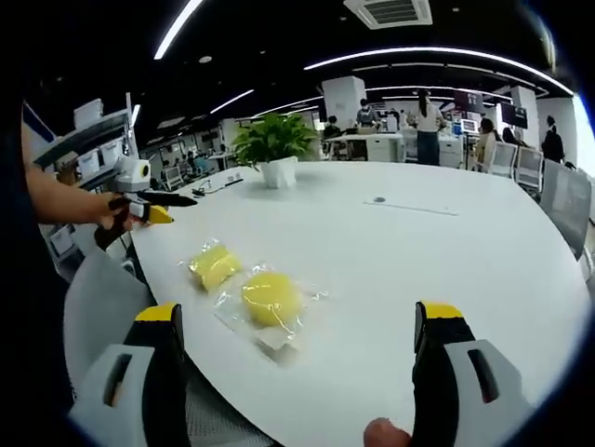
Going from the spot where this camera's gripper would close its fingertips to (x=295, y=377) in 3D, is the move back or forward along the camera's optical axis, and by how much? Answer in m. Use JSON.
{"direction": "forward", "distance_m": 0.043}

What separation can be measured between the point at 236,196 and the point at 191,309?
2.125 feet

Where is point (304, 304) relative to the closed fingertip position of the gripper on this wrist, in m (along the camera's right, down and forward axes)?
(-0.003, 0.071, 0.148)

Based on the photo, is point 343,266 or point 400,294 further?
point 343,266

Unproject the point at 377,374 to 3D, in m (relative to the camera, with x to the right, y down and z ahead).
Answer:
(0.087, 0.171, 0.153)

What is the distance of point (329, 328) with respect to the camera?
22.9cm

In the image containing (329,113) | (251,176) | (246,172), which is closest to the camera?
(251,176)

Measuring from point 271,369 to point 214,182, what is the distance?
1.379m

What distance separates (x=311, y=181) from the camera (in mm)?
869

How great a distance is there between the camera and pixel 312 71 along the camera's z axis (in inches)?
160.43

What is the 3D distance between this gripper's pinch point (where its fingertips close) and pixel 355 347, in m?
0.133

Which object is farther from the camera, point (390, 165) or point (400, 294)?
point (390, 165)

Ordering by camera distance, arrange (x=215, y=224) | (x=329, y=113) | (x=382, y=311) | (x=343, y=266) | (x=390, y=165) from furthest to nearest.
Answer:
(x=329, y=113) > (x=390, y=165) > (x=215, y=224) > (x=343, y=266) > (x=382, y=311)

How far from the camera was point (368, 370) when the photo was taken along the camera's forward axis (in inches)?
6.38

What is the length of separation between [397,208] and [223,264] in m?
0.459

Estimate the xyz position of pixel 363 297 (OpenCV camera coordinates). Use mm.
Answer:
(95, 115, 264)

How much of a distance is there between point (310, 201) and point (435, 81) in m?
6.634

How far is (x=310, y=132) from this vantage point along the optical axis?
0.769 metres

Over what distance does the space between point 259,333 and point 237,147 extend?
0.756 m

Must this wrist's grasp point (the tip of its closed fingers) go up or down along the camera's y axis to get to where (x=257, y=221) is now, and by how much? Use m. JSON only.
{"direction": "up", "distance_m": 0.052}

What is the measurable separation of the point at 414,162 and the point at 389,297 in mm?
3070

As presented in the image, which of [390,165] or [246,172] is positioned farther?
[246,172]

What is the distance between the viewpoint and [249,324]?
0.827 feet

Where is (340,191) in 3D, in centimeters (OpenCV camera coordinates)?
(15.0, -10.3, 68.8)

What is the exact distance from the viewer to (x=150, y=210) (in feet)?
0.924

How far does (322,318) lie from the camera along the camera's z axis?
245mm

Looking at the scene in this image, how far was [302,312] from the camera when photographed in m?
0.261
